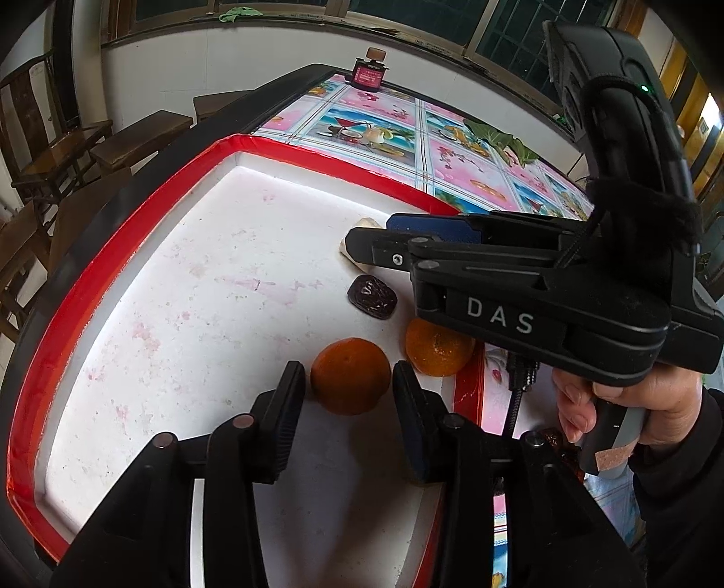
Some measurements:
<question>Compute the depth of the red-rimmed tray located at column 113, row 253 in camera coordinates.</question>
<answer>0.113 metres</answer>
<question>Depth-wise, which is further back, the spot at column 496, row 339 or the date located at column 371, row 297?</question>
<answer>the date located at column 371, row 297</answer>
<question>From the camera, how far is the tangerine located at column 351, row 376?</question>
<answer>0.106 metres</answer>
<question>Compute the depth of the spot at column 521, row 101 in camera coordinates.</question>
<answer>0.856 metres</answer>
